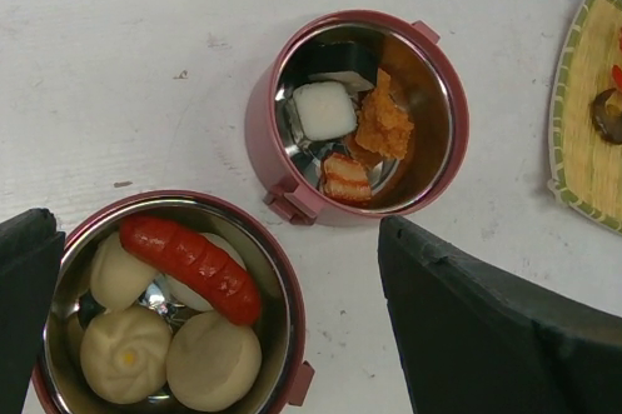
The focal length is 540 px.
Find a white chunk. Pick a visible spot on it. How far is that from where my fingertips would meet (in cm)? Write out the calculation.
Where the fingertips would meet: at (216, 222), depth ≈ 14.9 cm
White chunk: at (321, 98), depth ≈ 38.9 cm
Ahead = object depth - fingertip depth = 38.9 - 14.9 = 24.0 cm
Right of the fingertips ≈ 6.7 cm
Down from the fingertips ≈ -6.2 cm
Straight-line distance = √(ahead² + right² + down²) = √(24.0² + 6.7² + (-6.2)²) = 25.7 cm
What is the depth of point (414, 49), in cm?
38.8
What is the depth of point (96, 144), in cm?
38.3
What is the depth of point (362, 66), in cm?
38.5
